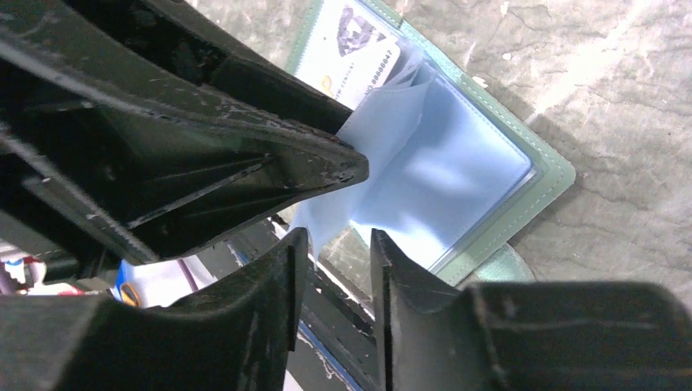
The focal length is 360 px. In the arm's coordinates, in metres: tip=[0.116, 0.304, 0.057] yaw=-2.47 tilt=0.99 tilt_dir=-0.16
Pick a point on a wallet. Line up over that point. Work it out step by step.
Wallet: at (467, 173)
Spot straight below the gripper: (400, 219)
Gap right in the picture ≈ 0.033 m
Gap up in the picture ≈ 0.027 m
Picture right, in the arm's axes = (cos(yaw), sin(yaw)) = (cos(-2.47), sin(-2.47)) = (-0.783, -0.622)
Picture up, in the arm's axes = (-sin(yaw), cos(yaw)) = (0.622, -0.783)
Move = gap right * picture right + gap up * picture up = 0.033 * (-0.783, -0.622) + 0.027 * (0.622, -0.783) = (-0.009, -0.042) m
Target = tip + move = (0.116, 0.304) + (-0.009, -0.042) = (0.107, 0.262) m
Distance to move = sqrt((-0.009)^2 + (-0.042)^2) = 0.043 m
Lined up before the move (within 0.02 m)? 0.043 >= 0.02, so no
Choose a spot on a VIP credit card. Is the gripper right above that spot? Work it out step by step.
VIP credit card: at (352, 53)
Spot straight below the gripper: (400, 219)
Gap right in the picture ≈ -0.037 m
Gap up in the picture ≈ 0.083 m
Picture right, in the arm's axes = (cos(yaw), sin(yaw)) = (cos(-2.47), sin(-2.47)) = (-0.783, -0.622)
Picture up, in the arm's axes = (-sin(yaw), cos(yaw)) = (0.622, -0.783)
Move = gap right * picture right + gap up * picture up = -0.037 * (-0.783, -0.622) + 0.083 * (0.622, -0.783) = (0.081, -0.042) m
Target = tip + move = (0.116, 0.304) + (0.081, -0.042) = (0.197, 0.262) m
Distance to move = sqrt(0.081^2 + (-0.042)^2) = 0.091 m
Lined up (within 0.02 m)? 0.091 >= 0.02, so no
